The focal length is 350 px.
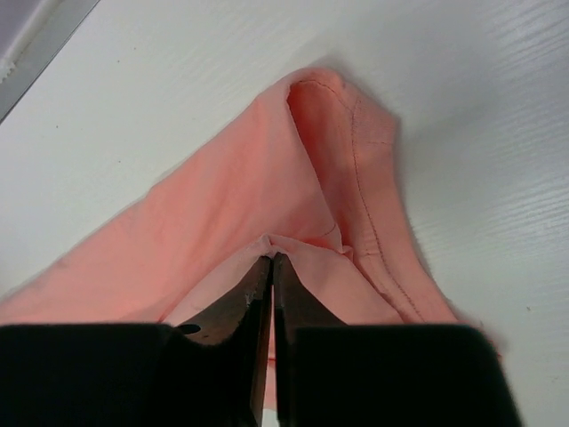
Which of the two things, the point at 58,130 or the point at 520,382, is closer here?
the point at 520,382

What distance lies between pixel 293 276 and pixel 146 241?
0.209m

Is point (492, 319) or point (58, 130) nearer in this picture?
point (492, 319)

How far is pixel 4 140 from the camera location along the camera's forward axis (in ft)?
1.085

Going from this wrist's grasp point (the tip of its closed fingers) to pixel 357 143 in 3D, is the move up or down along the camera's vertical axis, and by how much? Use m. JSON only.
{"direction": "up", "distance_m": 0.058}

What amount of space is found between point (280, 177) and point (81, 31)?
18.0 cm

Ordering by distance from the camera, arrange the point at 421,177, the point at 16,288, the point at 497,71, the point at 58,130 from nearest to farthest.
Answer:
the point at 497,71 < the point at 421,177 < the point at 58,130 < the point at 16,288

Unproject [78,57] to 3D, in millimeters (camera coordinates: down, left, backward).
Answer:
(-116, 152, -255)

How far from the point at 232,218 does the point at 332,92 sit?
0.109 m

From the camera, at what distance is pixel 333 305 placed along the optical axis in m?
0.224

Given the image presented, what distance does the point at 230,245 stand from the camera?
25.3 cm

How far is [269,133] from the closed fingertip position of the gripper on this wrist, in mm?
88

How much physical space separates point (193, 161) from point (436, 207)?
15.7cm

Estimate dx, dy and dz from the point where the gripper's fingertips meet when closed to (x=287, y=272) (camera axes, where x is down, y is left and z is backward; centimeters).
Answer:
(0.0, -0.6, 3.1)

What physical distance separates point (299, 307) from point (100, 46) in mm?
248

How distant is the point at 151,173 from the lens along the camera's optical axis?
0.269 m

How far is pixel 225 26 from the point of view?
0.662ft

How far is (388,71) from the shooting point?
17.6 cm

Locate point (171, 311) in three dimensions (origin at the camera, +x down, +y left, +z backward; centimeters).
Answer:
(8.5, 10.3, -31.3)

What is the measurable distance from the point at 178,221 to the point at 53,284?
21.6 centimetres

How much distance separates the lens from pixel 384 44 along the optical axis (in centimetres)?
17.3

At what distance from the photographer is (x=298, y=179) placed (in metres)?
0.209

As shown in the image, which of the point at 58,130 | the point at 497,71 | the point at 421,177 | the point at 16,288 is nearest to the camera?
the point at 497,71

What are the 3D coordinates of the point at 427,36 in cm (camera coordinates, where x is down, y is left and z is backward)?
(-8.5, -6.6, -16.4)

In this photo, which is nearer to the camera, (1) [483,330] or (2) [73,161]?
(1) [483,330]

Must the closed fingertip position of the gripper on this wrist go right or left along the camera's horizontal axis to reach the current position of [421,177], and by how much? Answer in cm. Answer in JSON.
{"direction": "right", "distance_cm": 7.8}

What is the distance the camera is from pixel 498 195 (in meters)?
0.177
